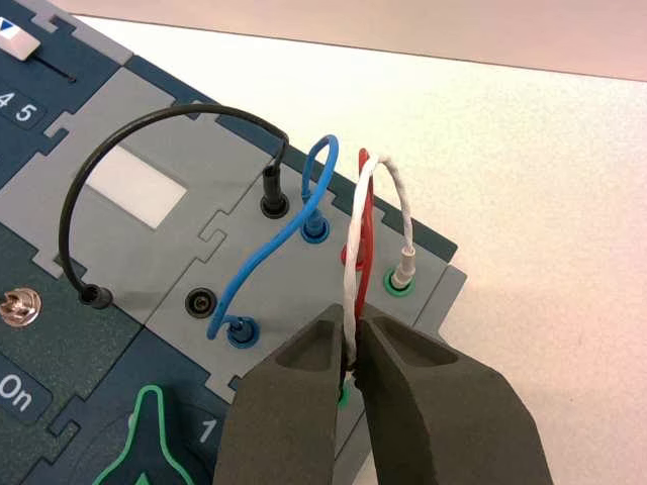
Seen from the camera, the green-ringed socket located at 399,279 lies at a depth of 18.9 cm.
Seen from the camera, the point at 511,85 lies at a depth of 33.9 cm.
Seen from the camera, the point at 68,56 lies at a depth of 23.0 cm.
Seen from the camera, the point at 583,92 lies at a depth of 33.9 cm.
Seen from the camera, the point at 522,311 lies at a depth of 28.4 cm.
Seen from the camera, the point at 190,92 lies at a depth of 22.6 cm.
